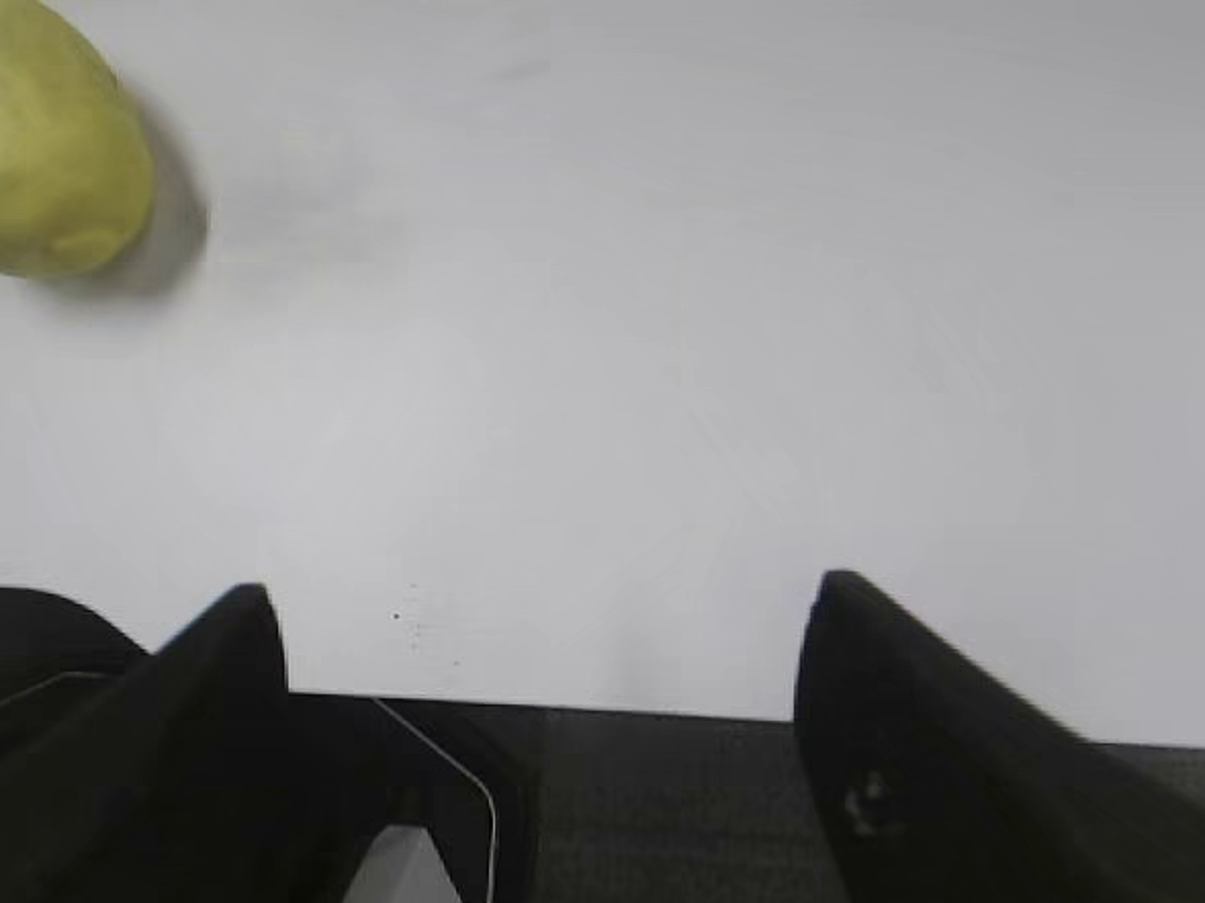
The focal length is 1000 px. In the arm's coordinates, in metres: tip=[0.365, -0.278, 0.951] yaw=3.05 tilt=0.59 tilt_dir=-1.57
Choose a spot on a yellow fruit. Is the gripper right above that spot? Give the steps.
Yellow fruit: at (19, 134)
Going straight down, the gripper lands at: (571, 636)
Error right in the image: about -0.132 m
Error up in the image: about 0.122 m
Image right, in the arm's axes = (cos(yaw), sin(yaw)) = (cos(3.05), sin(3.05)) = (-0.996, 0.091)
Image up, in the arm's axes = (-sin(yaw), cos(yaw)) = (-0.091, -0.996)
Move = error right * image right + error up * image up = -0.132 * (-0.996, 0.091) + 0.122 * (-0.091, -0.996) = (0.120, -0.134) m
Goal = tip + move = (0.365, -0.278) + (0.120, -0.134) = (0.485, -0.412) m
Distance to move = sqrt(0.120^2 + (-0.134)^2) = 0.180 m
Lined up (within 0.02 m)? 0.180 >= 0.02, so no
